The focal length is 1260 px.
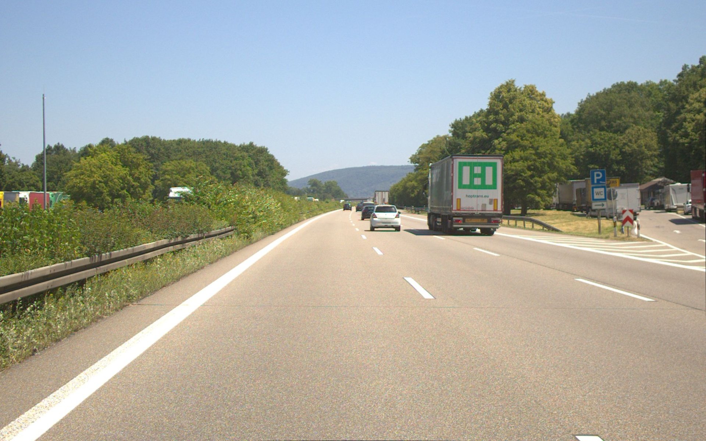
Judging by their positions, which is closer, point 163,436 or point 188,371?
point 163,436

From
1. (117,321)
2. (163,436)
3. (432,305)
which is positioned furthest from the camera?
(432,305)

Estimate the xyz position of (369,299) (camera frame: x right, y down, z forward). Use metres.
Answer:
(0.29, 1.30, 19.67)

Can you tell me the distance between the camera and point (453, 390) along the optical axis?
406 inches

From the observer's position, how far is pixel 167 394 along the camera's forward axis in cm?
998

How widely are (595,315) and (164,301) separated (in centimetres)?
642

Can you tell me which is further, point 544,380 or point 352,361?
point 352,361

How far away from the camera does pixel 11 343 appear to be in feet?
38.4

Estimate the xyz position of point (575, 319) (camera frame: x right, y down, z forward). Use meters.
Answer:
(2.98, 1.37, 16.71)

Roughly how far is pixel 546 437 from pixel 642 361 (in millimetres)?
4317

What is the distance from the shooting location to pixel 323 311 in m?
17.5

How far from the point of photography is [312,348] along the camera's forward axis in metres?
13.1

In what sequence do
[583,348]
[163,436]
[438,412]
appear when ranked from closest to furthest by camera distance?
[163,436] → [438,412] → [583,348]

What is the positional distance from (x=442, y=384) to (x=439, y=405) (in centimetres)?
103

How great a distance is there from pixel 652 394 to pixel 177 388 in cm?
384

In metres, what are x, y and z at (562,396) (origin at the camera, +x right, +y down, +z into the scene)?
(1.69, 1.43, 10.05)

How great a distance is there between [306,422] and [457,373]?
2855 mm

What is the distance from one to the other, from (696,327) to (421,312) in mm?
3772

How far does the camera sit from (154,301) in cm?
1879

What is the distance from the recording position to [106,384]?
10762mm

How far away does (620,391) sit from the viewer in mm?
10375

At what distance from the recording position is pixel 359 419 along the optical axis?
8812 mm

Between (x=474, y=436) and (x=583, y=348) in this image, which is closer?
(x=474, y=436)
